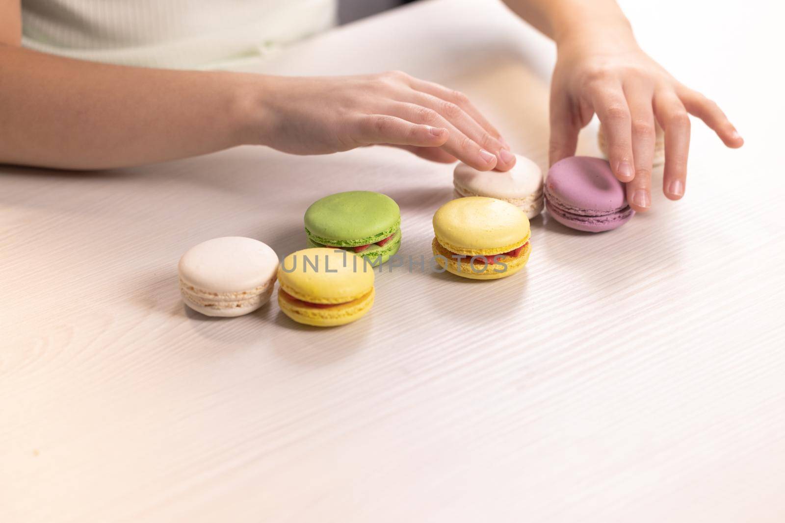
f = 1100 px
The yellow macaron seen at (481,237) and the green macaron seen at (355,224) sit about six centimetres from each other.
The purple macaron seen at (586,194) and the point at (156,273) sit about twenty-one centimetres from each other.
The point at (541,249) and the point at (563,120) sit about ten centimetres from each other.
